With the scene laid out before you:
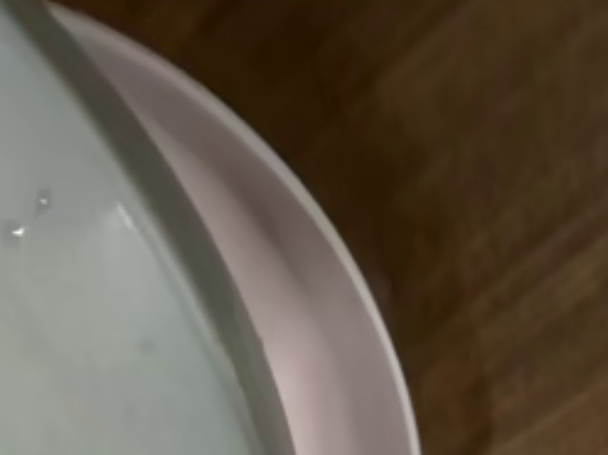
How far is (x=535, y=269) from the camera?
0.157 metres

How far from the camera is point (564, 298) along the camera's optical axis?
158 millimetres

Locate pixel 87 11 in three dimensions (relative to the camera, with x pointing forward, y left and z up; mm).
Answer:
(154, 41, 41)

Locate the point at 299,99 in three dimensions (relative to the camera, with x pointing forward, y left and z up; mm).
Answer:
(154, 1, 24)

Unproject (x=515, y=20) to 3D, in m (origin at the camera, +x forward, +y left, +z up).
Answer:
(0.149, -0.039, 0.038)

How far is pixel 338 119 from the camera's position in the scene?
0.154 meters

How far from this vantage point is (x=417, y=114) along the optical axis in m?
0.153

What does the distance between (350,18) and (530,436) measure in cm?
9.2

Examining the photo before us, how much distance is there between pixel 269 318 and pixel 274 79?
4.7cm

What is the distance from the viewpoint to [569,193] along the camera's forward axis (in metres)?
0.154

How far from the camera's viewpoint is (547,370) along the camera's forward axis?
0.161 meters

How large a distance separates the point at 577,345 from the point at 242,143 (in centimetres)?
7.8

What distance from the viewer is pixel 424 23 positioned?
0.150 meters

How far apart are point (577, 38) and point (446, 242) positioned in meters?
0.044

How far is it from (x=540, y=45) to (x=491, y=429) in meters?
0.077

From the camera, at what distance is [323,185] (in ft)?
0.514

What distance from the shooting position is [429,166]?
0.507 ft

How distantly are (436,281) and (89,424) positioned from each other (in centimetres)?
7.8
